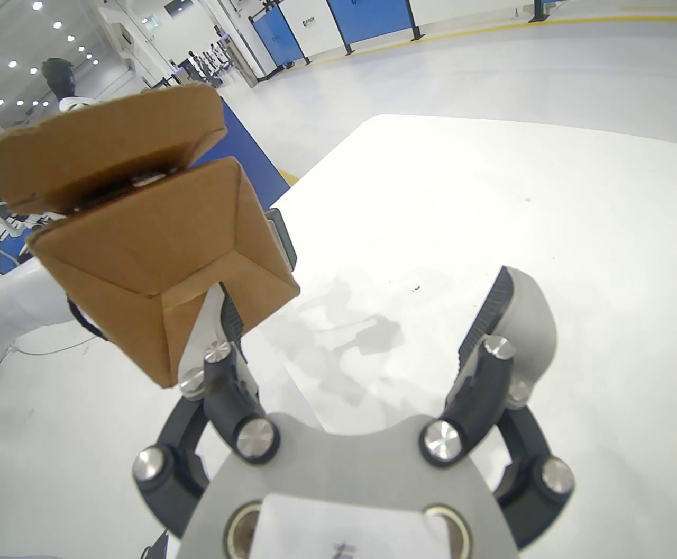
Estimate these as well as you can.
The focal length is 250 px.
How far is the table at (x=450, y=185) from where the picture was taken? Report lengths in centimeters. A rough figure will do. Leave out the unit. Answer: 44
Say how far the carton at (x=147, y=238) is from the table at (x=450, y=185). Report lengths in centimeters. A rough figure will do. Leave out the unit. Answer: 45
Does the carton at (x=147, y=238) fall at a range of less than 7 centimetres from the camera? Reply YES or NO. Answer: NO
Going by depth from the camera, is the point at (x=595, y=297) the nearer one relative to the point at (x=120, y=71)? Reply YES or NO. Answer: YES
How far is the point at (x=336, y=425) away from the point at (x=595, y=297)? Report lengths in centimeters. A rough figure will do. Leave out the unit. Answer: 32
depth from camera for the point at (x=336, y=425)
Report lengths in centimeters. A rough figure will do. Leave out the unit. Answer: 29
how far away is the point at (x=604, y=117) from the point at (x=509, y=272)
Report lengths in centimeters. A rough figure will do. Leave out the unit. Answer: 192
